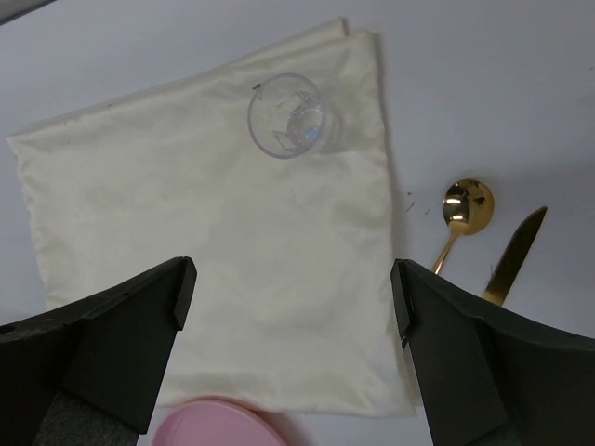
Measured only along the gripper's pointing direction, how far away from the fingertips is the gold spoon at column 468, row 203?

4.4 inches

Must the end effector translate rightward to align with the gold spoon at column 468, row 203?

Yes

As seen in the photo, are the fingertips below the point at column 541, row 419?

No

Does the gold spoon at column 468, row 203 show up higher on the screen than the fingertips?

Yes

